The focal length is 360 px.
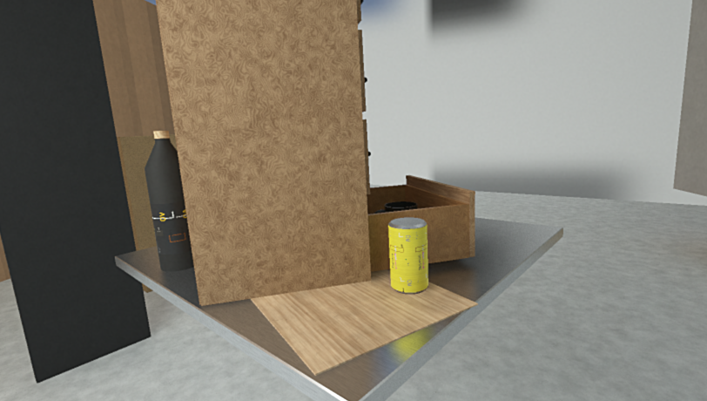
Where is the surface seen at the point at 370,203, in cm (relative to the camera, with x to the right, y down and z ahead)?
(4.9, 1.0, 103.9)

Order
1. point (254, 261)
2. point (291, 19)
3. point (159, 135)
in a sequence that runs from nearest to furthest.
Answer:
1. point (291, 19)
2. point (254, 261)
3. point (159, 135)

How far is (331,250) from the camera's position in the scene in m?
0.664

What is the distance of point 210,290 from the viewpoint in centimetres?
62.5

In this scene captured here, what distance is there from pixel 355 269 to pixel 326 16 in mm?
443

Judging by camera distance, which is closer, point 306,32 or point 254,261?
point 306,32

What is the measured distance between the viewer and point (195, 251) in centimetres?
60.9

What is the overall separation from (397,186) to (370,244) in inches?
15.11

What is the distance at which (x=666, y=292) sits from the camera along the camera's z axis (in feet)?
6.160

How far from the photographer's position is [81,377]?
1.449 meters

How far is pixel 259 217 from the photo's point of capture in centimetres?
62.4

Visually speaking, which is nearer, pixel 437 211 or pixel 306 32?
pixel 306 32

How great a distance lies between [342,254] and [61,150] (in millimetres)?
1391

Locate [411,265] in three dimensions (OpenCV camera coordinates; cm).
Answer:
(9.7, 11.0, 61.1)

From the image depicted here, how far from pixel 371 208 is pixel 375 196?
0.122 feet

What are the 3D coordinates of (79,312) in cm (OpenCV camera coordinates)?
(-114.6, 46.9, 150.5)

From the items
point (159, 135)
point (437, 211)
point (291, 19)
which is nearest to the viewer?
point (291, 19)

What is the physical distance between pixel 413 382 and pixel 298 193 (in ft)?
3.298

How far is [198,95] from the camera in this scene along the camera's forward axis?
572 millimetres

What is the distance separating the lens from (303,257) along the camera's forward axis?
2.146ft

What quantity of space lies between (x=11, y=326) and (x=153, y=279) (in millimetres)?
1868

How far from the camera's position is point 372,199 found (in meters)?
1.039
